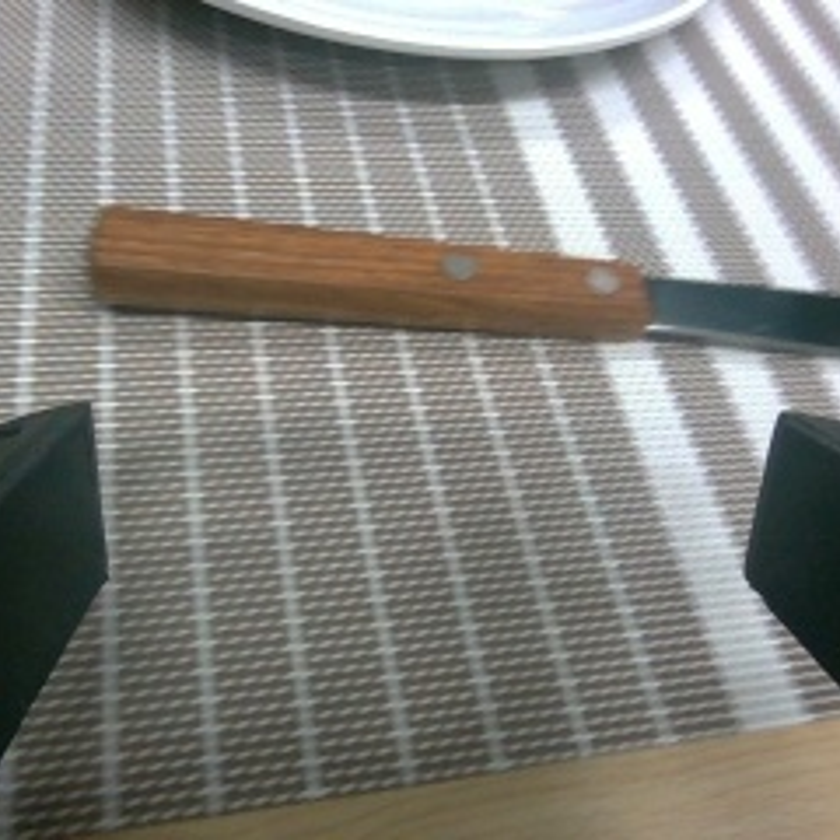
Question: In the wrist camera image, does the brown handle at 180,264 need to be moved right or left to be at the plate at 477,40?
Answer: Right

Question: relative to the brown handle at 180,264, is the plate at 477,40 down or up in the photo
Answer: Up

